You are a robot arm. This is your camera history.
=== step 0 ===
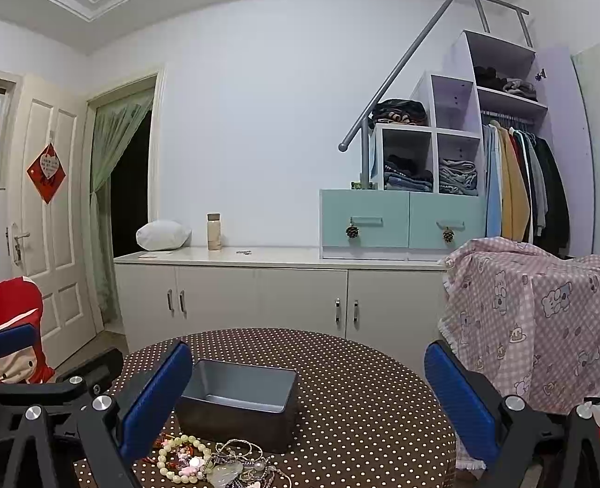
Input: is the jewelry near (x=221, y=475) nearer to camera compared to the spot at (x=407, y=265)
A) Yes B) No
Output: A
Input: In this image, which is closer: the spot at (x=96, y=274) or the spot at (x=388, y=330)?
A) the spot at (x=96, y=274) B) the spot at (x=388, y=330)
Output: B
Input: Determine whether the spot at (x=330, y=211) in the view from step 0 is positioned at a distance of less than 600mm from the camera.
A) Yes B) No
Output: B
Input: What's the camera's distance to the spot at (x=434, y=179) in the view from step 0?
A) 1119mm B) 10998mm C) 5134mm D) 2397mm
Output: A
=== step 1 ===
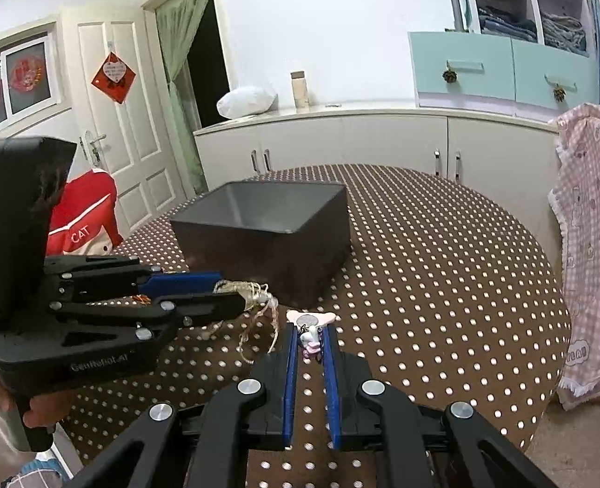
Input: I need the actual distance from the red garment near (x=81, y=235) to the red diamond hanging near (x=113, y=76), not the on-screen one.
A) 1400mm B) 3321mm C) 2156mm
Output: A
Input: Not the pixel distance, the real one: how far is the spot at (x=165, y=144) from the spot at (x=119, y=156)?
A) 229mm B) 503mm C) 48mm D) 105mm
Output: B
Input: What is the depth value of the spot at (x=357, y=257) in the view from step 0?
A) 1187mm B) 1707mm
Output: A
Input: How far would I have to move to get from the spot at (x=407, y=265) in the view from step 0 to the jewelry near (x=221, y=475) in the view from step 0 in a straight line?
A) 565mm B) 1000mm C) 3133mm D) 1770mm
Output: B
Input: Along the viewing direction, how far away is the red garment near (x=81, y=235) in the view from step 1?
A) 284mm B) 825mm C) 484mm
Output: B
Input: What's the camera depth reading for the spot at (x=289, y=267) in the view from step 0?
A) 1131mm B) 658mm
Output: A
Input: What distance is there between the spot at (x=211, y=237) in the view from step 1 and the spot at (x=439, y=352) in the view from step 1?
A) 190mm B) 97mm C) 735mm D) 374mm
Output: A
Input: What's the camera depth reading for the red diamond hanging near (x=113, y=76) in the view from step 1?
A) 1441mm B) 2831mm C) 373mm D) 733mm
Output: A
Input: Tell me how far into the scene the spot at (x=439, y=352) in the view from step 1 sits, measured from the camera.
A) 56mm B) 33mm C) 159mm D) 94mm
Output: C
